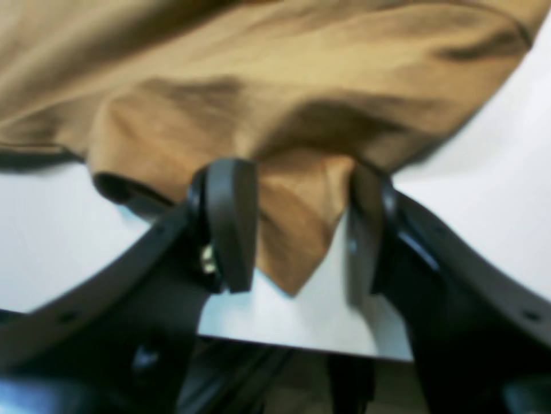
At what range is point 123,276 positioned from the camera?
0.225 ft

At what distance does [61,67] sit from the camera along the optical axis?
14.5 cm

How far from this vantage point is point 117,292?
2.53 inches

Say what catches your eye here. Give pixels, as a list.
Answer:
- t-shirt (279, 86)

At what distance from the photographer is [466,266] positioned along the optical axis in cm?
6.1

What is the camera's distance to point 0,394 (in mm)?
44

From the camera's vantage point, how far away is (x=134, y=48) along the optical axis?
13.4 cm

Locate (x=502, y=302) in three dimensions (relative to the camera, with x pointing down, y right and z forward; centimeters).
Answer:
(1.7, 4.1, 5.3)

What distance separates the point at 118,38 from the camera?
137 millimetres

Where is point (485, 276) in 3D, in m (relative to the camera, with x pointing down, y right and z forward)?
(0.014, 0.042, 0.059)

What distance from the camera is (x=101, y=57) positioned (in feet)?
0.461
